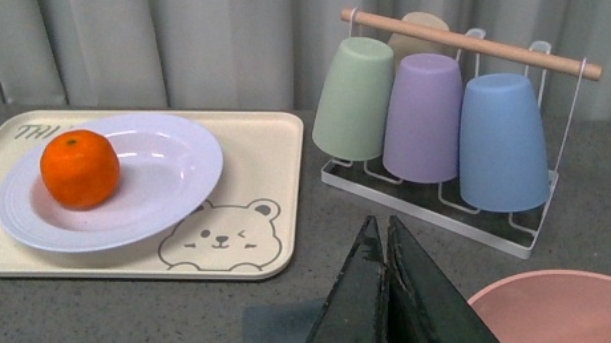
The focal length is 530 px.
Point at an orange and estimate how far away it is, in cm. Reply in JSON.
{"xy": [81, 169], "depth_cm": 51.3}
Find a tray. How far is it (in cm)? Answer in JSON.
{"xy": [258, 243], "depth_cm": 50.8}
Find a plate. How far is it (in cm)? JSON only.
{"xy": [164, 184], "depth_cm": 58.4}
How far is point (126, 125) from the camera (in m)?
0.64
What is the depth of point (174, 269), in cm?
48.1
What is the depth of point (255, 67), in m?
0.70
